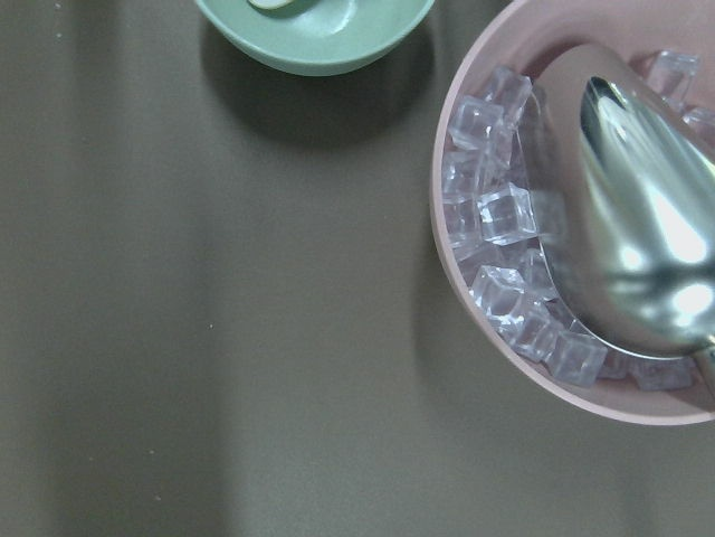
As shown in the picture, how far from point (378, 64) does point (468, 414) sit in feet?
0.702

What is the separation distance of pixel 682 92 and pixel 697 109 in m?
0.022

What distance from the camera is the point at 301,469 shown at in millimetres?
292

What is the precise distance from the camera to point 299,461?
0.959 ft

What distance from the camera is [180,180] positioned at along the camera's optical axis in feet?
0.966

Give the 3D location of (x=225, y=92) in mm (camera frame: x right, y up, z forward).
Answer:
(-77, 101, 299)

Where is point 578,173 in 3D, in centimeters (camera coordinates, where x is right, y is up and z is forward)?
(10.2, 4.3, 24.1)

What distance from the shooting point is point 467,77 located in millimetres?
223

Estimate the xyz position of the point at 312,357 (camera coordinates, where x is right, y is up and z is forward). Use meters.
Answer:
(-0.027, -0.052, 0.296)

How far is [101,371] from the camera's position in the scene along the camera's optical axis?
285mm

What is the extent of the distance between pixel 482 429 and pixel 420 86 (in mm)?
207

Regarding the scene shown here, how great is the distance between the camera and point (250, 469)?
0.289 metres

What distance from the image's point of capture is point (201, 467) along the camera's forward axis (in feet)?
0.942

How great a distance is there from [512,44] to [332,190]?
0.122m

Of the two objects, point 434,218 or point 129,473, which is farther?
point 129,473

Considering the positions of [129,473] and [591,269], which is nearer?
[591,269]

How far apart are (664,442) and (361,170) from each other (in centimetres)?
24.7

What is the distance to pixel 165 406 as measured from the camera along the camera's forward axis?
28.7 cm

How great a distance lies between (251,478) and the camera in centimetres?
28.9

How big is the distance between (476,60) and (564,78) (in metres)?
0.059

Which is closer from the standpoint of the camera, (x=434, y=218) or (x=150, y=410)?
(x=434, y=218)
